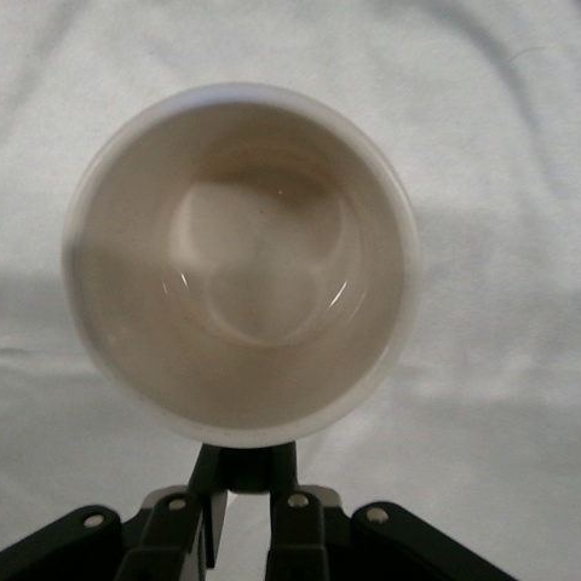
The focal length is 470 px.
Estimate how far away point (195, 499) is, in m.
0.120
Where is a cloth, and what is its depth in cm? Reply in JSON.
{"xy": [515, 114], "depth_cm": 25.8}
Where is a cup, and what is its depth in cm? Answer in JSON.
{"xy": [241, 253], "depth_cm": 19.4}
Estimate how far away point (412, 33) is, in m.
0.259
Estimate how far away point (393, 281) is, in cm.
15.1
